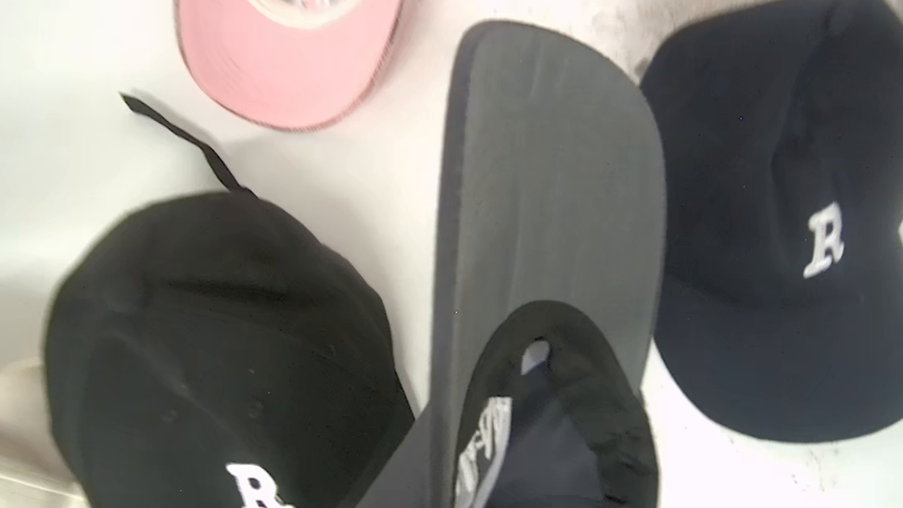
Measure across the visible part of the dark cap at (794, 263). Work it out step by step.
Actual size ≈ 22.7 cm
Endpoints: (780, 0), (804, 440)
Apparent size = √((804 − 780)² + (440 − 0)²) = 441 px
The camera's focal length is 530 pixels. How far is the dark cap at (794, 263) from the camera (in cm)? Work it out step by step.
Distance = focal length × actual size ÷ apparent size = 530 × 22.7 ÷ 441 = 27.3 cm
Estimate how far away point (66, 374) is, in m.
0.241
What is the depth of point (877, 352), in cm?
31.9
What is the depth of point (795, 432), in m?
0.312
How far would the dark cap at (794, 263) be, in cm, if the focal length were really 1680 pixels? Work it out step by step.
Distance = focal length × actual size ÷ apparent size = 1680 × 22.7 ÷ 441 = 86.5 cm
